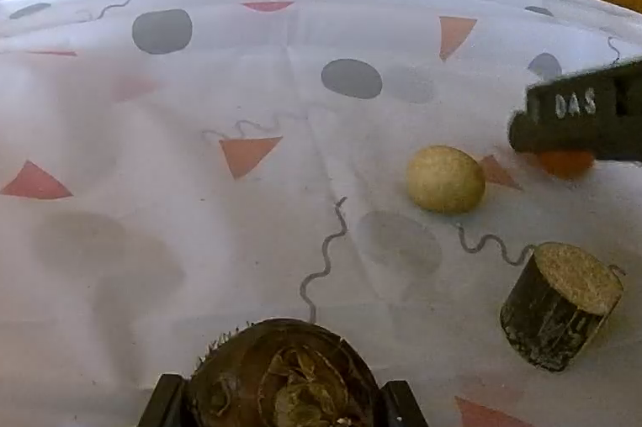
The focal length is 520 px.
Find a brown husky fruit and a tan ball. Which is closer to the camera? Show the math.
Brown husky fruit: pixel (283, 414), depth: about 10.0 cm
Tan ball: pixel (445, 180), depth: about 17.3 cm
Comparison: 10.0 < 17.3
Closer: brown husky fruit
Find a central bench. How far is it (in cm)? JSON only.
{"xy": [118, 208], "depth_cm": 16.4}
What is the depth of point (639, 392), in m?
0.129
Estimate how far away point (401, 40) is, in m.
0.262
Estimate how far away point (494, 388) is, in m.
0.128
